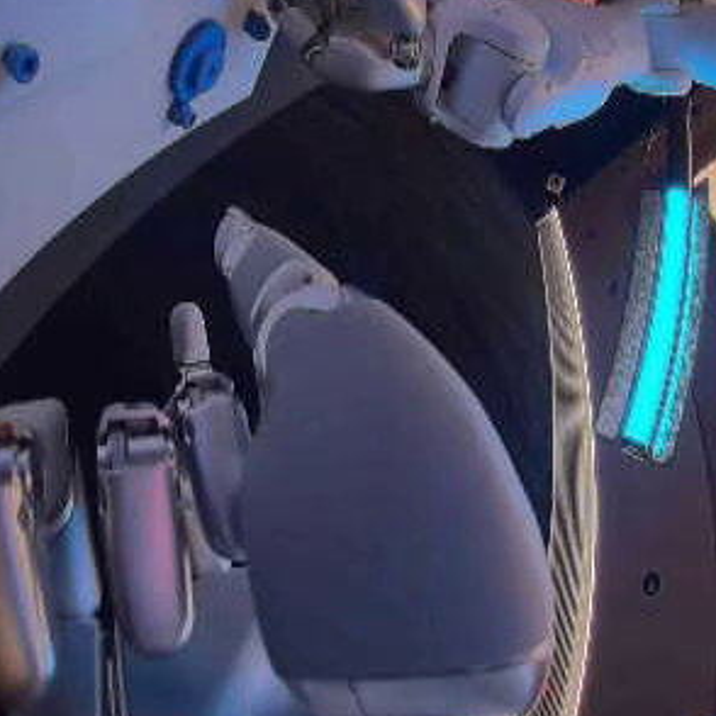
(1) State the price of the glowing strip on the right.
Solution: I can't tell its price from the photo.
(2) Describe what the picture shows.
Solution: A close-up of grey robotic hand parts in front of a dark curved area, with a pale panel bearing blue parts at the upper left and a bright cyan strip at the right.
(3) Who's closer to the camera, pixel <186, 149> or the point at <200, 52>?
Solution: the point at <200, 52>
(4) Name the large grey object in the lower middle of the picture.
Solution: part of a robotic hand
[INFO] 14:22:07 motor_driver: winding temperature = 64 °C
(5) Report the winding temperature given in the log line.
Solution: 64 °C
